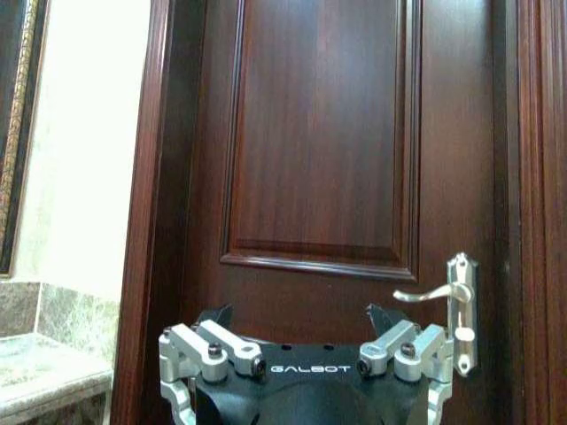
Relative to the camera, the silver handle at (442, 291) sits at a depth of 45 centimetres.
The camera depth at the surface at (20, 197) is 80 centimetres.
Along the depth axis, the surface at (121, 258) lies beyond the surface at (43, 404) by 17 centimetres.
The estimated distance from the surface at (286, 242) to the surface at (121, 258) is 42 centimetres.
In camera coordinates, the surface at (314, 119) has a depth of 63 centimetres.
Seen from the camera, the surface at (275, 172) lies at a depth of 66 centimetres.
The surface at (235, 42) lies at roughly 76 centimetres from the camera.
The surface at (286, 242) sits 63 centimetres from the camera.
